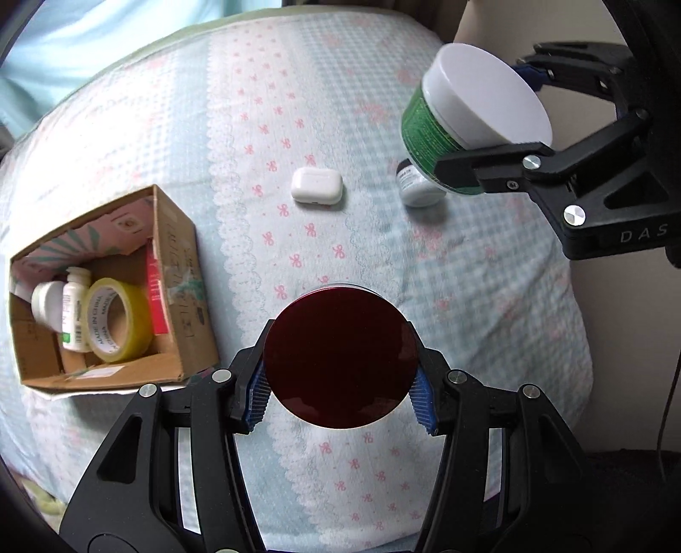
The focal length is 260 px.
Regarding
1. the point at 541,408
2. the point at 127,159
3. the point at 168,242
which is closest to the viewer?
the point at 541,408

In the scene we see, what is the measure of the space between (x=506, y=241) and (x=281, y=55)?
1.606 ft

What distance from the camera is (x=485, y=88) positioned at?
10.3cm

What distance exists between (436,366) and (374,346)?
0.080 ft

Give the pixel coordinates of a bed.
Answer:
(490, 298)

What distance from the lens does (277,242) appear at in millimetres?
293

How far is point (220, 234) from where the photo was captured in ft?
0.940

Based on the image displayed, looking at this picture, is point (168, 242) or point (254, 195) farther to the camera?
point (254, 195)

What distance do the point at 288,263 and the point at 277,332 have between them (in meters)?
0.205

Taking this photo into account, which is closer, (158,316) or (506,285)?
(158,316)

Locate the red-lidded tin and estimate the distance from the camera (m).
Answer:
[341,357], 0.088 m

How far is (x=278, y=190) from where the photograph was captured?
30.5 cm

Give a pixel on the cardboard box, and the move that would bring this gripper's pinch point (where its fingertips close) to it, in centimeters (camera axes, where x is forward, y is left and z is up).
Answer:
[187, 306], offset (7.8, 13.9, -0.5)

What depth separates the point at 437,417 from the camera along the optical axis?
6.4cm

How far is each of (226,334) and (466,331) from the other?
11.30 inches

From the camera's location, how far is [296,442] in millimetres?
245

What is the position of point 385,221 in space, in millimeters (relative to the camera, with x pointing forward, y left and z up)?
(312, -55, 50)

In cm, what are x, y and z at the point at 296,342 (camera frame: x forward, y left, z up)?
(8.9, 1.5, -2.8)

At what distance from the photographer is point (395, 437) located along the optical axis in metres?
0.261

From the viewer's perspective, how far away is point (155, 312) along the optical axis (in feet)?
0.720
